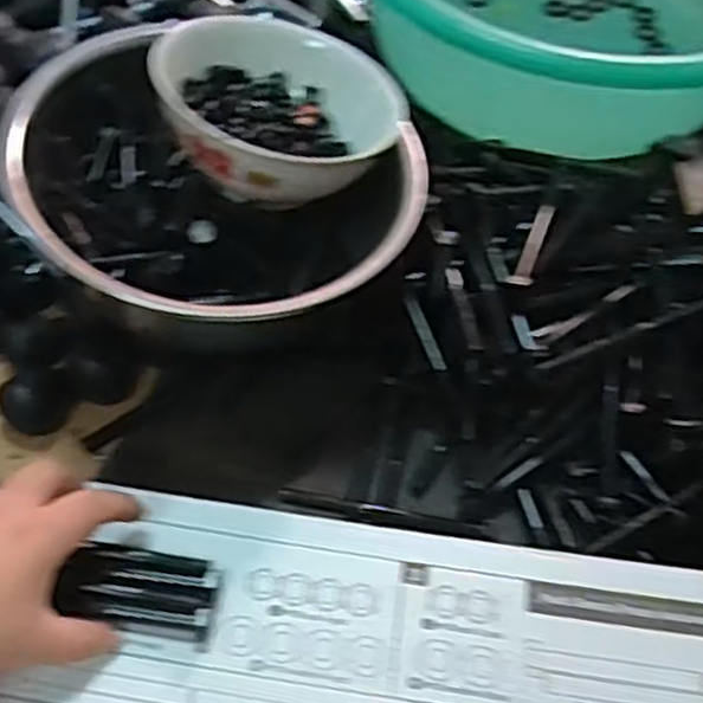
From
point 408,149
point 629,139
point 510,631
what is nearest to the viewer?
point 510,631

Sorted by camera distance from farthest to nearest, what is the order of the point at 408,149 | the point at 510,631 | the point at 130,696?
the point at 408,149, the point at 510,631, the point at 130,696

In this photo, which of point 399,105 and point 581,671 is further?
point 399,105

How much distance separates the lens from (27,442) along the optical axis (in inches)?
19.56

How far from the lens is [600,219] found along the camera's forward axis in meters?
0.556

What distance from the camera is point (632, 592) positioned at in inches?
17.13

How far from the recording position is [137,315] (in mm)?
482

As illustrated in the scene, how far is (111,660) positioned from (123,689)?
15 millimetres

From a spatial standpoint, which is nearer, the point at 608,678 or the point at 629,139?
the point at 608,678

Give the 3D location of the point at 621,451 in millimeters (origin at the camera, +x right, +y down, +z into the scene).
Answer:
(155, 60, 511)

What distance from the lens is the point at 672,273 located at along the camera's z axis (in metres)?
0.541

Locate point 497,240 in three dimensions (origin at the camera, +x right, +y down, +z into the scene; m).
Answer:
(0.085, -0.062, 0.537)

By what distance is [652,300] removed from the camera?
534mm

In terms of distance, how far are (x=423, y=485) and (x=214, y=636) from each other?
163 mm

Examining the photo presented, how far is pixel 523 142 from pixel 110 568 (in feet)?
1.490

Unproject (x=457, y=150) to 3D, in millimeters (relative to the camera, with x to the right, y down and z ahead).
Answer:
(67, -127, 601)

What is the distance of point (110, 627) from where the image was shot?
1.271 feet

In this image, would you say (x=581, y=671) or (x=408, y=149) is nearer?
(x=581, y=671)

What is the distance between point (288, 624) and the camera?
40.6 cm

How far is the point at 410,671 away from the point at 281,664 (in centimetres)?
6.1

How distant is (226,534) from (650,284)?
29.2 centimetres

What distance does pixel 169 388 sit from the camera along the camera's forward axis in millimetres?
535

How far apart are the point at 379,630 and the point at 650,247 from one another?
0.288 meters
